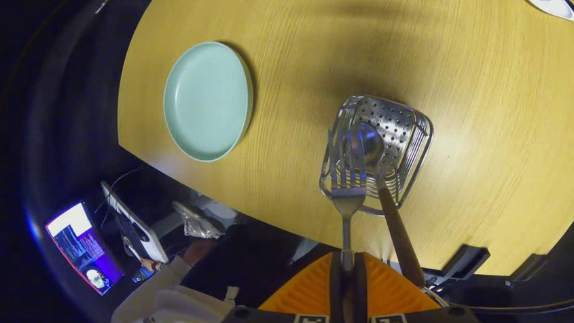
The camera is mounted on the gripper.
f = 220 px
What's the z-distance of the pale green plate at pixel (208, 100) from the camera? In mm, please.
Answer:
338 millimetres.
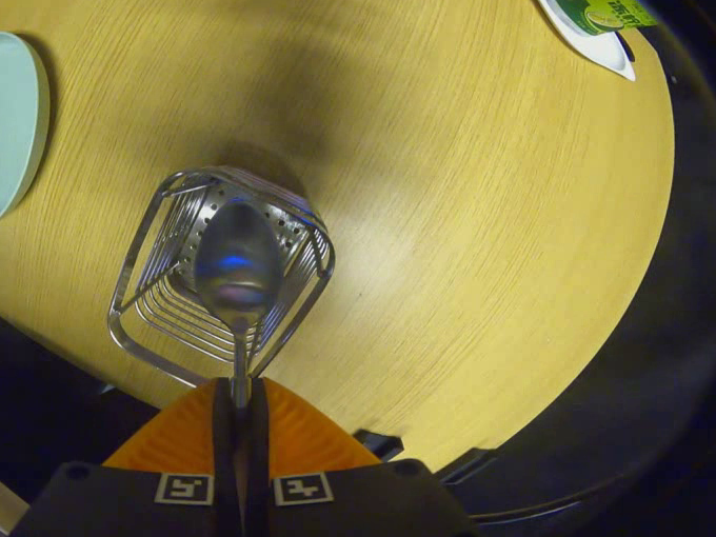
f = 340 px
What's the z-distance of the pale green plate at pixel (4, 161) from the camera? In mm, please.
Answer:
153 millimetres.
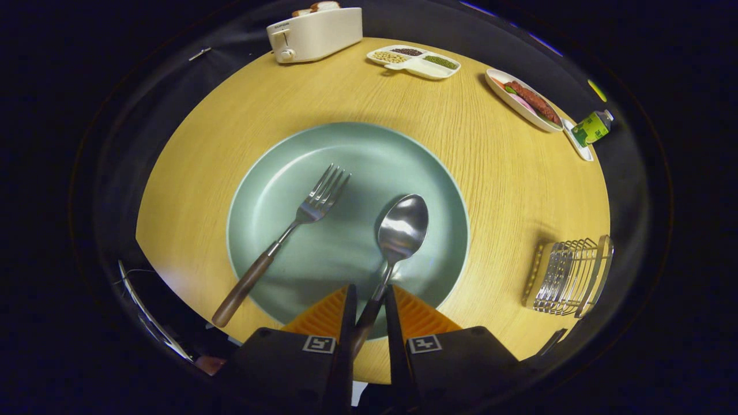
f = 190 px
What's the z-distance of the fork at pixel (288, 233) from the camera? In mm, please.
Answer:
151 millimetres.
